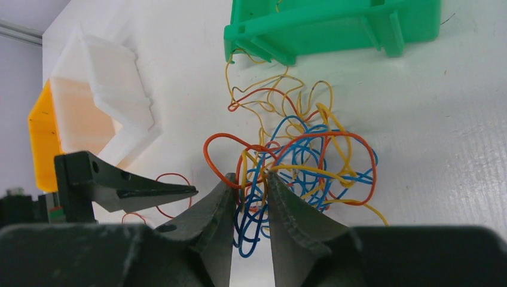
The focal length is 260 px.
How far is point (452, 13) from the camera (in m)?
0.173
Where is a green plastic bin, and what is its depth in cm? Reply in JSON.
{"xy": [388, 26], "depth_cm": 14.5}
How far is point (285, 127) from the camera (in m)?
0.247
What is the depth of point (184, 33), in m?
0.342
